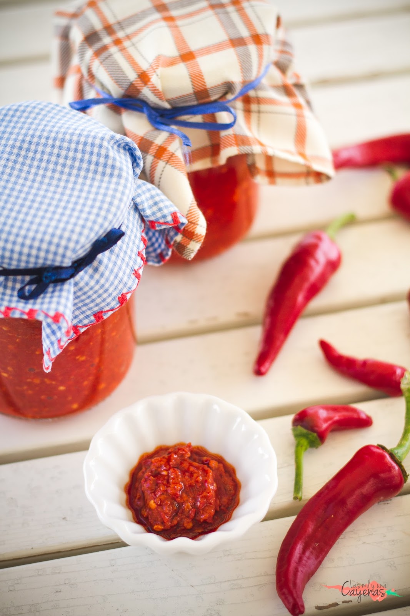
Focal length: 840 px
### Figure out the length of the long red chili pepper at x=297, y=289. Give it in centimetres.
9.1 cm

### The long red chili pepper at x=297, y=289 or the white ruffled ceramic bowl, farther from camera?
the long red chili pepper

### I'd like to know the width of the white ruffled ceramic bowl. Give it in centimetres.
7.8 cm

### How far should the jaws open to grab the long red chili pepper at x=297, y=289 (centimetres)?
2.0 cm

